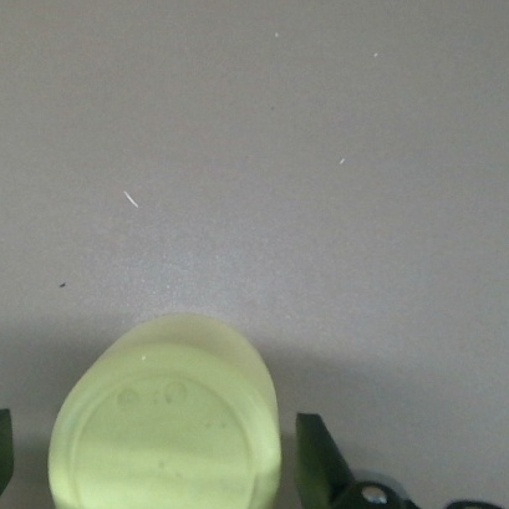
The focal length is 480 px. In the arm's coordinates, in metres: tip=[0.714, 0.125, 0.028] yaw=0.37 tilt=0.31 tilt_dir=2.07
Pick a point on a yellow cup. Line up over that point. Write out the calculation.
Yellow cup: at (166, 453)
Where the gripper would land: (158, 426)
Offset right in the picture ≈ 0.007 m
Offset up in the picture ≈ 0.002 m
Picture right, in the arm's axes = (cos(yaw), sin(yaw)) = (cos(0.37), sin(0.37)) = (0.932, 0.362)
Picture up, in the arm's axes = (-sin(yaw), cos(yaw)) = (-0.362, 0.932)
Move = offset right × picture right + offset up × picture up = 0.007 × (0.932, 0.362) + 0.002 × (-0.362, 0.932) = (0.006, 0.004) m
Target = tip + move = (0.714, 0.125) + (0.006, 0.004) = (0.720, 0.129) m
Length of the move = √(0.006² + 0.004²) = 0.007 m
Lined up already (within 0.02 m)? 0.007 < 0.02, so yes
